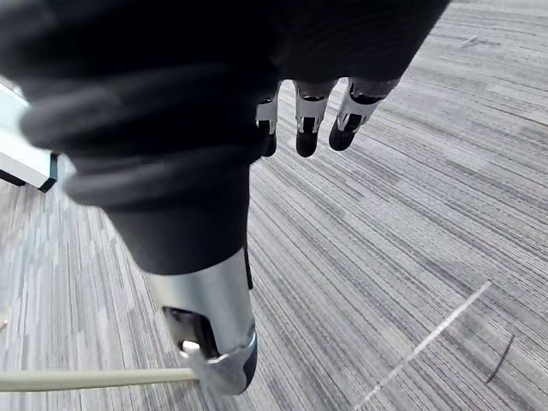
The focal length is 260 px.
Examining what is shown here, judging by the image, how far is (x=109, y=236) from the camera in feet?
3.467

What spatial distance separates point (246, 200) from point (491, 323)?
0.564m

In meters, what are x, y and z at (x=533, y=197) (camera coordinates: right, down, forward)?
(0.508, -0.032, 0.489)

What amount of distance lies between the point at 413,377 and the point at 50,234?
5.367ft

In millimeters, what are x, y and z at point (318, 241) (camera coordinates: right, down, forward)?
(127, 68, 645)

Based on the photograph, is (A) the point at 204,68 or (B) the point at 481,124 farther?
(B) the point at 481,124

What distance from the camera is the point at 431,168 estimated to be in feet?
1.989

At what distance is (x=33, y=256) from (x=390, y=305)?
1615 mm

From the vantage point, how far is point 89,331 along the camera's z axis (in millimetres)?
837

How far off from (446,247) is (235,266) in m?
0.589

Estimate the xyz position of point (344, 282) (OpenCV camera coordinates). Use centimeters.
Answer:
(17.1, 14.9, 57.2)

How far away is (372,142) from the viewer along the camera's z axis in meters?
0.716

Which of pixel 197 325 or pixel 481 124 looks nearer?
pixel 197 325

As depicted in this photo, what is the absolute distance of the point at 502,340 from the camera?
0.414 m

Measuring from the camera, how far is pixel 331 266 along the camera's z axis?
23.66 inches

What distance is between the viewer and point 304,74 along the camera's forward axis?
89 mm

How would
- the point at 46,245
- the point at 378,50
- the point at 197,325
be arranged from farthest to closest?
the point at 46,245, the point at 378,50, the point at 197,325

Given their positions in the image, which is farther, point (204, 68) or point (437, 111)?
point (437, 111)

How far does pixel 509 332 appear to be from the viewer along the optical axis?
415mm

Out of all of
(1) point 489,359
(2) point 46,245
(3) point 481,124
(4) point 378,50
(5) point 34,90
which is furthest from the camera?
(2) point 46,245

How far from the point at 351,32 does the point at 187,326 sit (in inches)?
3.37

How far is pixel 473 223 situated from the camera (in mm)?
520

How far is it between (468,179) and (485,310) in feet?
0.890
